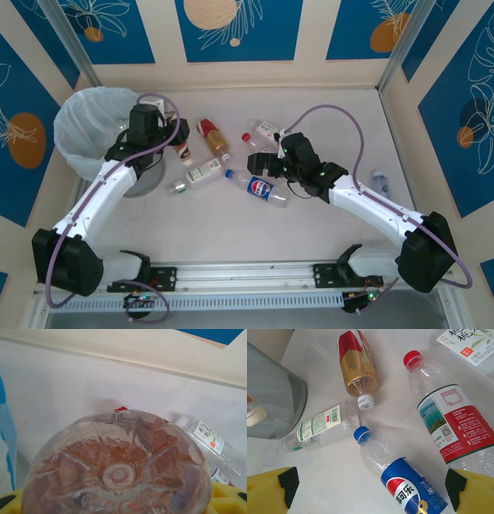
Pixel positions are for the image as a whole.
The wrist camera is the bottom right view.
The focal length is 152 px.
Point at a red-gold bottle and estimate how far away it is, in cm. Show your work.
Location: (357, 363)
Edge pixels: (343, 373), (373, 366)
Size in pixels = sqrt((373 - 343)**2 + (373 - 366)**2) = 31 px
Real size ~ 6.3 cm
Distance from the camera = focal length * real size / size in pixels = 152 * 6.3 / 31 = 30.9 cm
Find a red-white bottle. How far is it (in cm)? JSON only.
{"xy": [452, 424], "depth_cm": 18.4}
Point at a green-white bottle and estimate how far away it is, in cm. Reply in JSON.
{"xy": [321, 427], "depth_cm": 28.1}
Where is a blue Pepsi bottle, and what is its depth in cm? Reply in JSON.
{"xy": [412, 491], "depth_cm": 18.0}
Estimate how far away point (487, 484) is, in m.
0.070
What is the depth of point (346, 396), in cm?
36.5
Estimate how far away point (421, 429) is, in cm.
25.7
